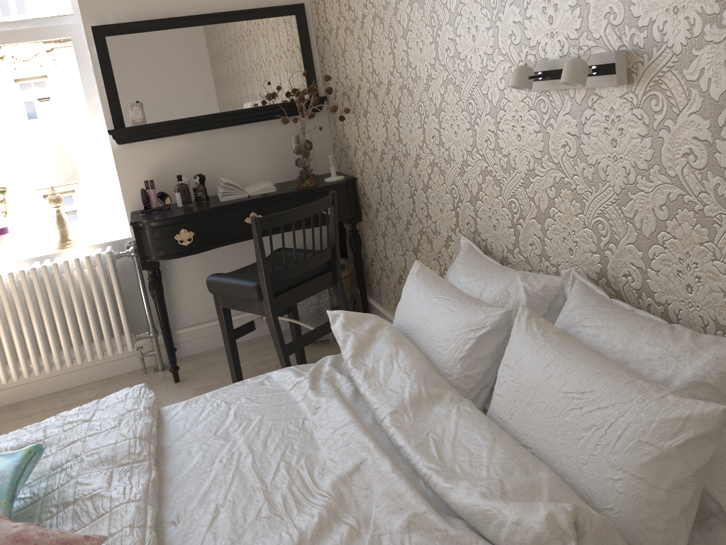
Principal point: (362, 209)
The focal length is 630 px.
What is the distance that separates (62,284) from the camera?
2961 mm

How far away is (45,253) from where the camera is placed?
10.2 feet

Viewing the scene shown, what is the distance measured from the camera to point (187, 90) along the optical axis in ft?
10.4

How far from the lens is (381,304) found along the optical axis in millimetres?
3229

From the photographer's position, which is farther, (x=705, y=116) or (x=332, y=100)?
(x=332, y=100)

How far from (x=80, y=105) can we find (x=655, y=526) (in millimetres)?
3160

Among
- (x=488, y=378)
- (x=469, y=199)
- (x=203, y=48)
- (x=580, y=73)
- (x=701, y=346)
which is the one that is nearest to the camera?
(x=701, y=346)

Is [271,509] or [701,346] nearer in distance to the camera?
[701,346]

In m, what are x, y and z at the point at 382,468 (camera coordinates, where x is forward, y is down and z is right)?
(1.25, 0.52, 0.04)

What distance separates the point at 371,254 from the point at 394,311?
328 mm

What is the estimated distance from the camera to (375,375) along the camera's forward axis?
5.32 feet

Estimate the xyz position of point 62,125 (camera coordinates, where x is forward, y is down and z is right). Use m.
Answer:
(3.03, -0.40, -1.46)

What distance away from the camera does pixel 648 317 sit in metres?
1.30

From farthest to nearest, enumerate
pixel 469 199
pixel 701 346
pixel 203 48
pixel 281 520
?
1. pixel 203 48
2. pixel 469 199
3. pixel 281 520
4. pixel 701 346

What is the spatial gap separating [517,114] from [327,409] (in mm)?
922

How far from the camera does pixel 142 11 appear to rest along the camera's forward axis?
3.06 meters

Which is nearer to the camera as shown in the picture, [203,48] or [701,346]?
[701,346]

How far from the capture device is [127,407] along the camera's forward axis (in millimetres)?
1637

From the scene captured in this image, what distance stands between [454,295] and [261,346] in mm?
1870

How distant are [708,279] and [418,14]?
1321mm

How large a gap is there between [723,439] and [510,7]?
111 cm

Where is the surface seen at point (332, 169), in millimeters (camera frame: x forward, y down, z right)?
(3176, -204, -153)

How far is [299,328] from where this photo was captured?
9.81 ft
